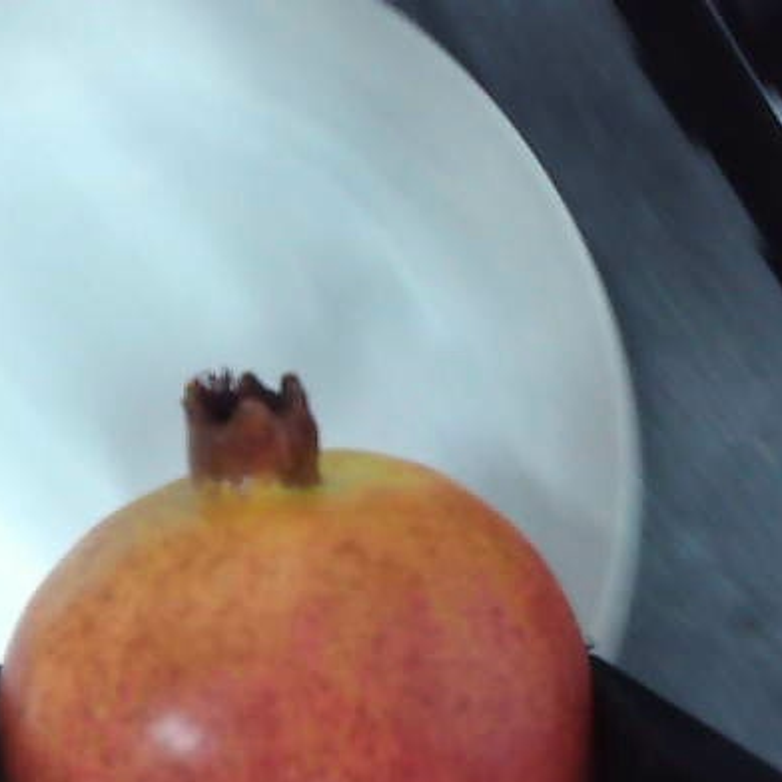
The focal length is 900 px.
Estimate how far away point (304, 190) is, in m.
0.189
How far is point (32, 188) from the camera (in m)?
0.183
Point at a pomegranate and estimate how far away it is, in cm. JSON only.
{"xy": [296, 707], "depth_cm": 8.7}
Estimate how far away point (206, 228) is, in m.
0.188
